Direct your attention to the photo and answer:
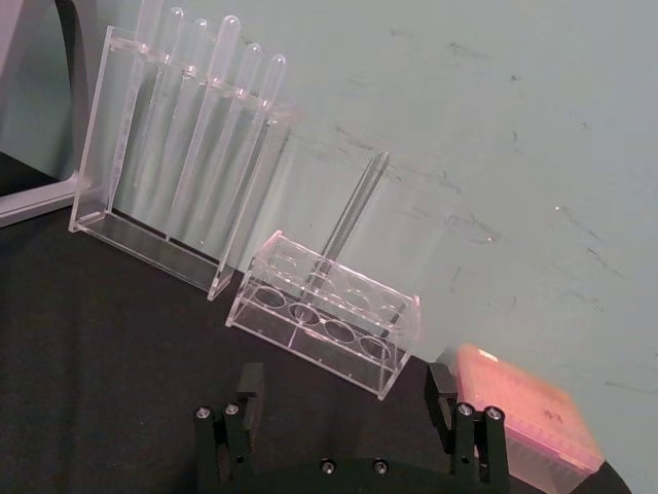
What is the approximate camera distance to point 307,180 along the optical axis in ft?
1.31

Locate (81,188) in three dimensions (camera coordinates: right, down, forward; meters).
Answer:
(-0.224, -0.054, 0.368)

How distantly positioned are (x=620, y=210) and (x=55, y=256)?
492 millimetres

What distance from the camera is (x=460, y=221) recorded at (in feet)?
1.26

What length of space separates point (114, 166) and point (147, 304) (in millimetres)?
141

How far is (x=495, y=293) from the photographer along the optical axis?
1.319ft

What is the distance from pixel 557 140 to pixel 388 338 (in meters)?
0.24

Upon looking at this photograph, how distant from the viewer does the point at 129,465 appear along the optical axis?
0.22 meters

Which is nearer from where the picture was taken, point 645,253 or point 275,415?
point 275,415

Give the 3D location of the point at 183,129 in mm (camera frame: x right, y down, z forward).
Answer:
(-144, -119, 407)

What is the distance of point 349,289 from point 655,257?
28.2cm

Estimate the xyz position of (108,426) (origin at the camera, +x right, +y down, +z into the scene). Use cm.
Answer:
(-12.9, 10.6, 23.8)

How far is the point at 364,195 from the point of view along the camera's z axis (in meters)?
0.39

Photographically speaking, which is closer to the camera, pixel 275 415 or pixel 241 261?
pixel 275 415

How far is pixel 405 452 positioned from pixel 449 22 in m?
0.35

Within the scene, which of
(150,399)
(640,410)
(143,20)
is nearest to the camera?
(150,399)

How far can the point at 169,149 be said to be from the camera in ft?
1.37

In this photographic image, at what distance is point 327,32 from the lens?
35.2 cm

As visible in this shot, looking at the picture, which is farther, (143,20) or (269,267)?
(269,267)

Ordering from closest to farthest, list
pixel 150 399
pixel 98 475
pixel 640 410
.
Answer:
pixel 98 475 < pixel 150 399 < pixel 640 410

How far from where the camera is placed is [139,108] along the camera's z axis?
39.7cm

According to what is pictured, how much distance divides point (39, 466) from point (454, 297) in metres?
0.35

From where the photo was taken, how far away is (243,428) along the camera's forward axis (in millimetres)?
130
